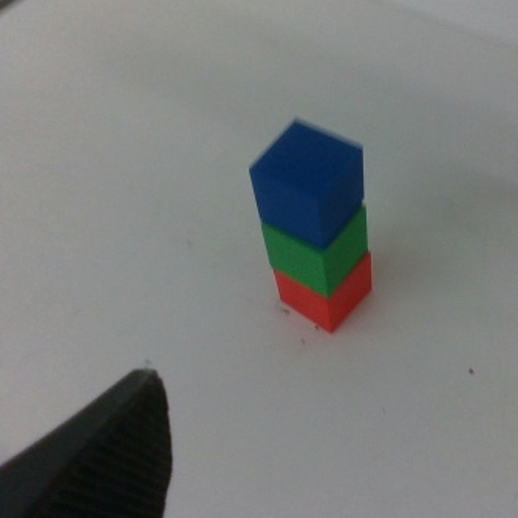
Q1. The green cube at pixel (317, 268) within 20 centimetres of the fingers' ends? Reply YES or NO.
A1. NO

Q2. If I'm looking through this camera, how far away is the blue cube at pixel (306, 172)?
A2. The depth is 40.9 centimetres.

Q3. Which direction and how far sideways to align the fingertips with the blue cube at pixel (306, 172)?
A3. 2.8 centimetres left, roughly.

